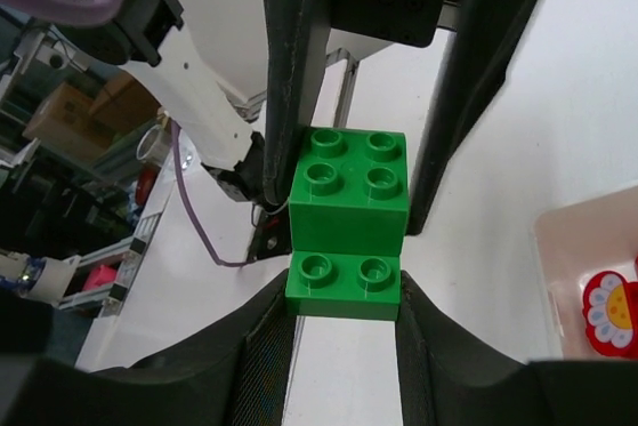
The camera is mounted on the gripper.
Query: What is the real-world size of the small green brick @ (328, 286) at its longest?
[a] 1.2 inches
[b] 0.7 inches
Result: a
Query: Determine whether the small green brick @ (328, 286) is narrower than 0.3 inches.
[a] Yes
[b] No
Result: b
